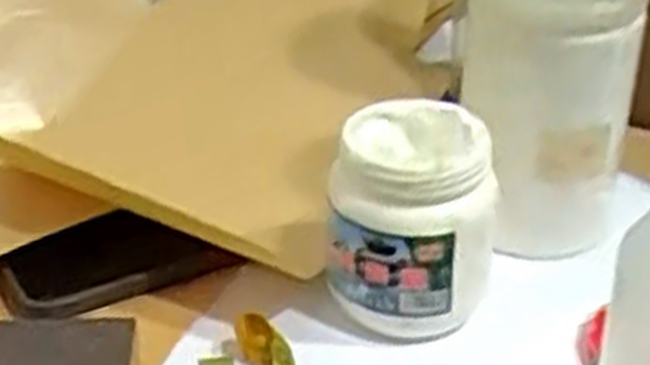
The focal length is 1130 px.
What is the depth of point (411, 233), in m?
0.49
